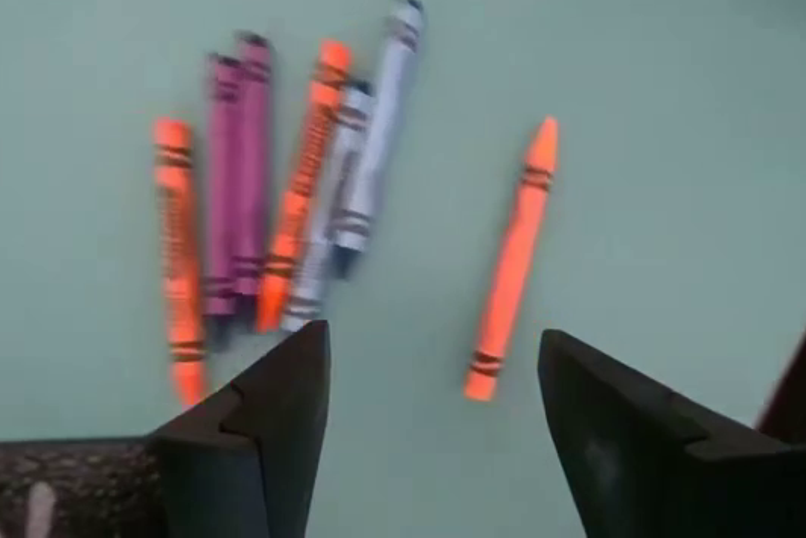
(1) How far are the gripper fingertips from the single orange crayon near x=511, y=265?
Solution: 38 millimeters
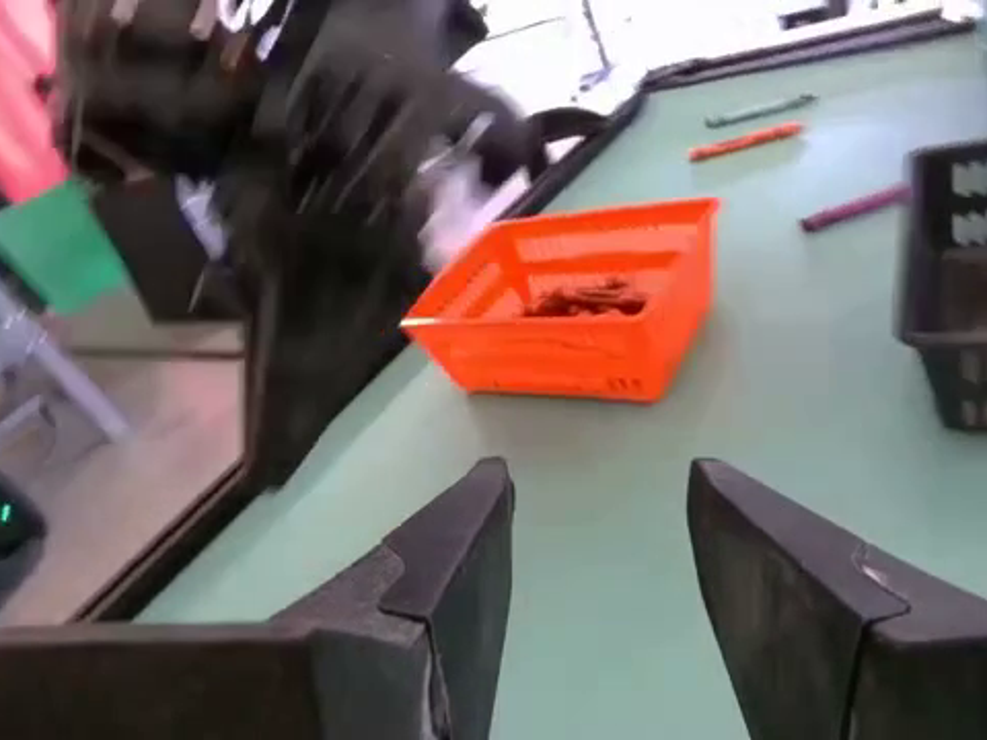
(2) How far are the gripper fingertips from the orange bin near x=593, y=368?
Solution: 207 millimeters
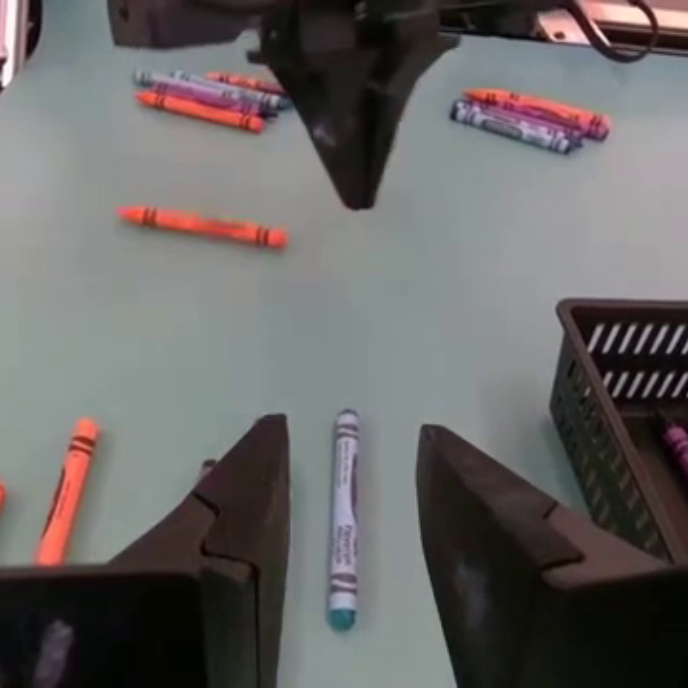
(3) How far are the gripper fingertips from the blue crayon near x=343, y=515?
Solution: 118 millimeters
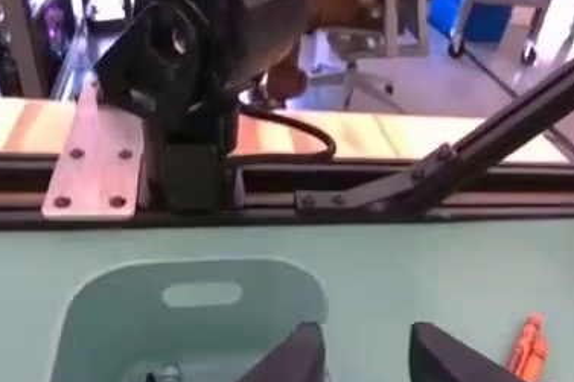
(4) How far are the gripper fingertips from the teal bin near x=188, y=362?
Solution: 153 millimeters
